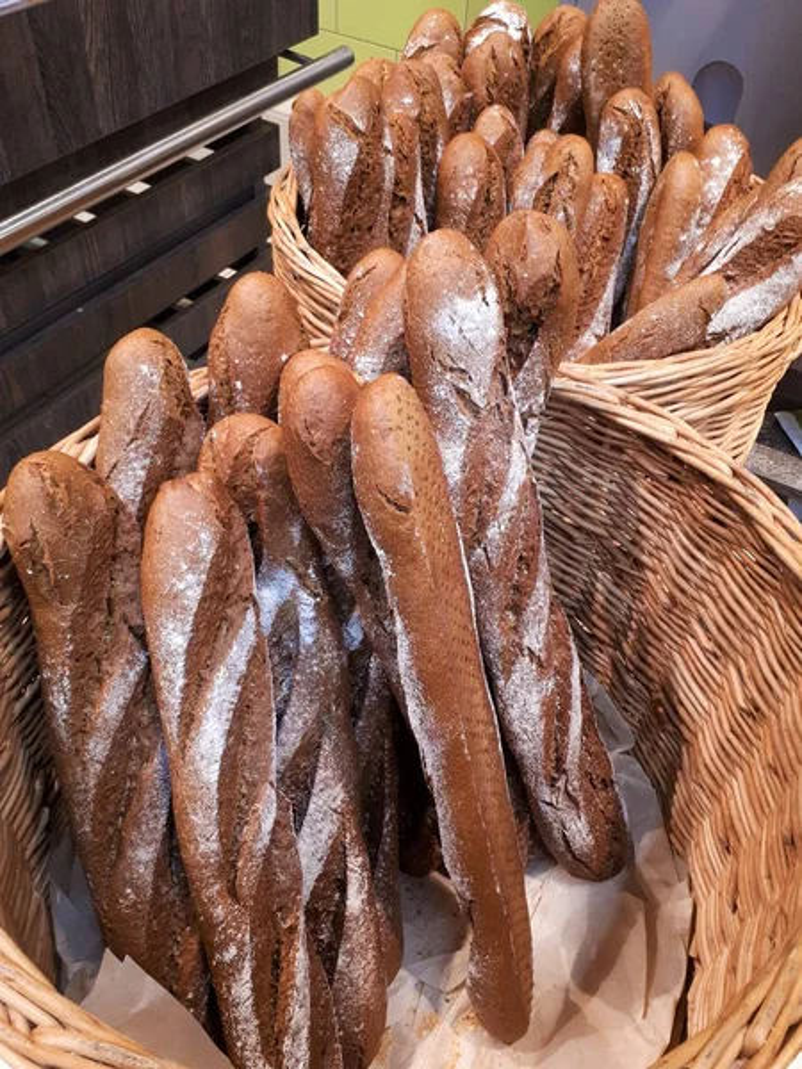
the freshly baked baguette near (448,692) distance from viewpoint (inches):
35.2
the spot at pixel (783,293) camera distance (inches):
50.5
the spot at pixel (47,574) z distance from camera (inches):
35.3
